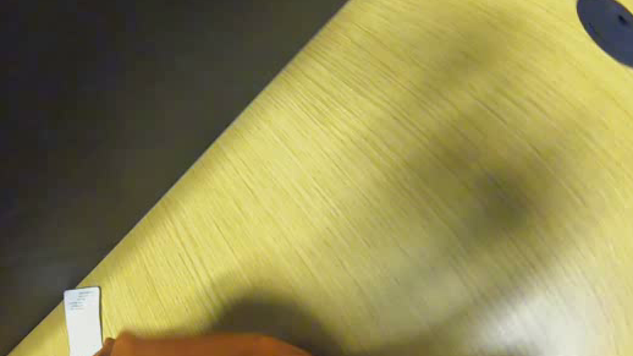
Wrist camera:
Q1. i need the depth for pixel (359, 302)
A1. 19.2 cm

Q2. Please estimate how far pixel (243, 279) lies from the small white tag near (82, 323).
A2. 15.6 cm

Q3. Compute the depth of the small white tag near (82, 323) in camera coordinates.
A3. 25.2 cm

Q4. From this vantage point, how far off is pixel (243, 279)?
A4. 22.1 cm

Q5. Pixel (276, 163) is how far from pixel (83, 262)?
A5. 17.1 cm

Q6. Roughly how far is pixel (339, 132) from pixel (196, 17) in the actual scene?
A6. 10.5 cm

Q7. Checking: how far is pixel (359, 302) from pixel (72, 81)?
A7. 17.8 cm

